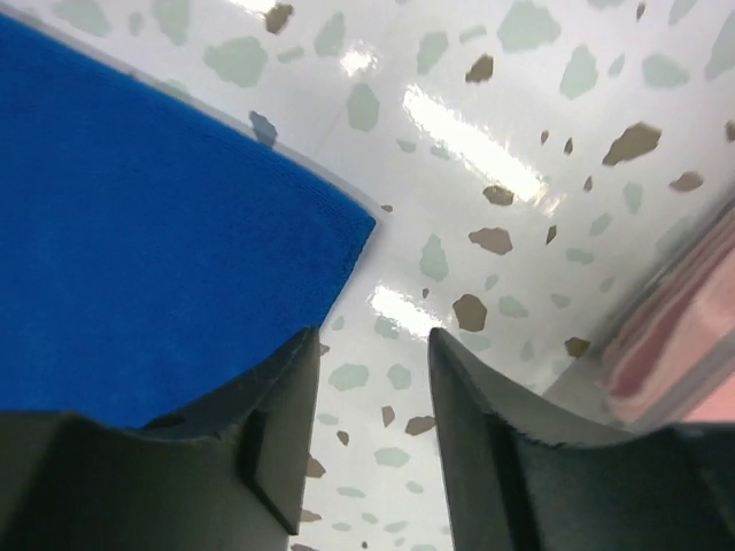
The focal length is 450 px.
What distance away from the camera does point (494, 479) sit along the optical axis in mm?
62

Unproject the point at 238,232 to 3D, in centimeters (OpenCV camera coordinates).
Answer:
(-6.1, -2.2, 19.9)

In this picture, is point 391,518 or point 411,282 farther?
point 391,518

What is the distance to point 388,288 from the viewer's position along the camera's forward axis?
21.6 cm

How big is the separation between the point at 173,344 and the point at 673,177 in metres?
0.243

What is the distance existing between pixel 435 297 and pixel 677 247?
0.115m

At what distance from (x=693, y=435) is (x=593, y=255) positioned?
0.644ft

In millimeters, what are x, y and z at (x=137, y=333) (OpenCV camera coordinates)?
(-115, 24, 216)

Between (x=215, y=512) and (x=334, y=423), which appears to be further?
(x=334, y=423)

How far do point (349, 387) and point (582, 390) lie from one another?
0.402 ft

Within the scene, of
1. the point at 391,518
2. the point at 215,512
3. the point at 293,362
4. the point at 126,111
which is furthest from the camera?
the point at 391,518

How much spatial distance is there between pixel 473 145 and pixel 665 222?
0.098 metres

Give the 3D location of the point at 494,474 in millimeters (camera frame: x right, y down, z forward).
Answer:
(16, 27, 63)

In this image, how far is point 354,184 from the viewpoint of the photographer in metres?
0.197

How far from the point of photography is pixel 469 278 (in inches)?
8.44

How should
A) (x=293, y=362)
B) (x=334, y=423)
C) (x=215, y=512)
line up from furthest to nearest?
(x=334, y=423), (x=293, y=362), (x=215, y=512)

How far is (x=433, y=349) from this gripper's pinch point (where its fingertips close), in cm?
2.9

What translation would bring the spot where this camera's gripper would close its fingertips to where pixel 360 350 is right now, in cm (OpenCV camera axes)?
(-0.7, 1.6, 7.9)

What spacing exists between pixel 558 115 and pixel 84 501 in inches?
7.95

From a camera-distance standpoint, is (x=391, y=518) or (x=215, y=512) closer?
(x=215, y=512)

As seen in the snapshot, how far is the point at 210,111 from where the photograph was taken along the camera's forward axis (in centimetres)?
18.5

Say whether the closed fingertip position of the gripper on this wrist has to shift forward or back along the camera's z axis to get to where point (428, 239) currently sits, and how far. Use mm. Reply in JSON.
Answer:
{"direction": "forward", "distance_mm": 58}

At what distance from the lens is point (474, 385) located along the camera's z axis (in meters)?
0.093

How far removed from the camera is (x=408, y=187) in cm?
19.8

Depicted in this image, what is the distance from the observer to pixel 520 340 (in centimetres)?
22.8

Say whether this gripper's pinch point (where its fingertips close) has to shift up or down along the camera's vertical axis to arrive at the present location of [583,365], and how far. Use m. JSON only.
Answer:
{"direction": "down", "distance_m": 0.025}

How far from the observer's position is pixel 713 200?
0.202 m
